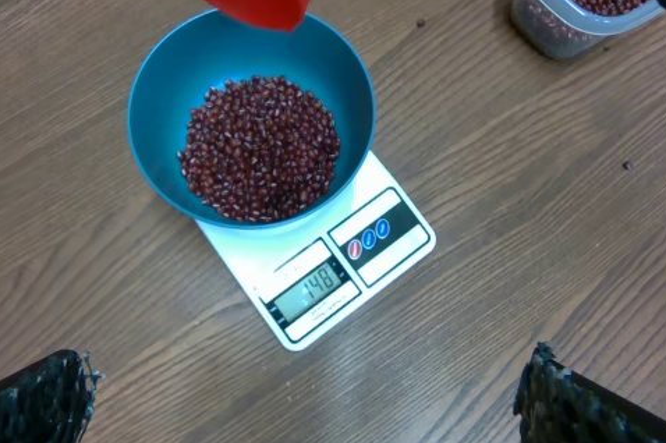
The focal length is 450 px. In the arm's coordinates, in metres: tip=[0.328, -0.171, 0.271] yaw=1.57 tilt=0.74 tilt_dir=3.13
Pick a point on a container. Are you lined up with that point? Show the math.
Container: at (562, 28)
Where the gripper would land if lowered straight down: (302, 359)
Error right in the image ≈ 0.217 m
Error up in the image ≈ 0.270 m
Image right, in the arm's axes = (cos(yaw), sin(yaw)) = (cos(1.57), sin(1.57)) = (0.001, 1.000)
Image up, in the arm's axes = (-sin(yaw), cos(yaw)) = (-1.000, 0.001)
Move = error right × image right + error up × image up = 0.217 × (0.001, 1.000) + 0.270 × (-1.000, 0.001) = (-0.270, 0.217) m
Target = tip + move = (0.328, -0.171) + (-0.270, 0.217) = (0.058, 0.046) m
Length of the move = √((-0.270)² + 0.217²) = 0.346 m
Lined up (within 0.02 m)? 0.346 ≥ 0.02, so no
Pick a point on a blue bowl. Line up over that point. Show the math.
Blue bowl: at (215, 50)
Where the gripper would land if lowered straight down: (302, 359)
Error right in the image ≈ -0.070 m
Error up in the image ≈ 0.227 m
Image right, in the arm's axes = (cos(yaw), sin(yaw)) = (cos(1.57), sin(1.57)) = (0.001, 1.000)
Image up, in the arm's axes = (-sin(yaw), cos(yaw)) = (-1.000, 0.001)
Move = error right × image right + error up × image up = -0.070 × (0.001, 1.000) + 0.227 × (-1.000, 0.001) = (-0.227, -0.070) m
Target = tip + move = (0.328, -0.171) + (-0.227, -0.070) = (0.101, -0.241) m
Length of the move = √((-0.227)² + (-0.070)²) = 0.238 m
Lined up already (within 0.02 m)? 0.238 ≥ 0.02, so no
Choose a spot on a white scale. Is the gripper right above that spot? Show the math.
White scale: at (311, 266)
Where the gripper would land if lowered straight down: (302, 359)
Error right in the image ≈ 0.007 m
Error up in the image ≈ 0.071 m
Image right, in the arm's axes = (cos(yaw), sin(yaw)) = (cos(1.57), sin(1.57)) = (0.001, 1.000)
Image up, in the arm's axes = (-sin(yaw), cos(yaw)) = (-1.000, 0.001)
Move = error right × image right + error up × image up = 0.007 × (0.001, 1.000) + 0.071 × (-1.000, 0.001) = (-0.071, 0.007) m
Target = tip + move = (0.328, -0.171) + (-0.071, 0.007) = (0.257, -0.164) m
Length of the move = √((-0.071)² + 0.007²) = 0.071 m
Lined up (within 0.02 m)? 0.071 ≥ 0.02, so no
